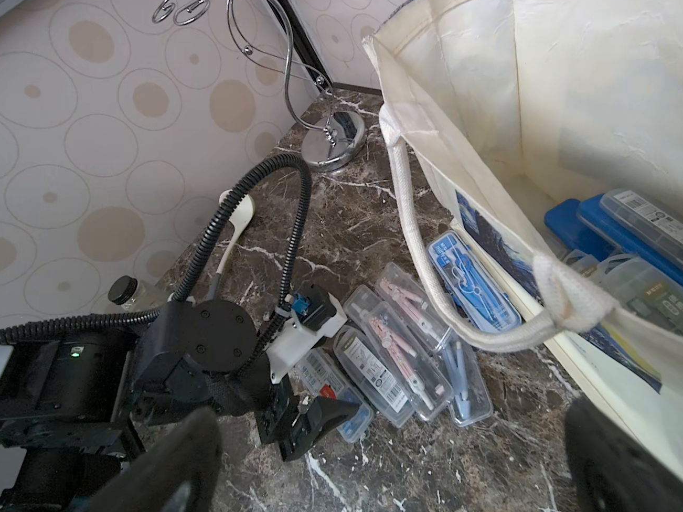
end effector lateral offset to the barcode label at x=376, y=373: Left by 1.9cm
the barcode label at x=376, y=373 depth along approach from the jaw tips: 24.2cm
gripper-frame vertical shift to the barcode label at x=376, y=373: Down by 25.6cm
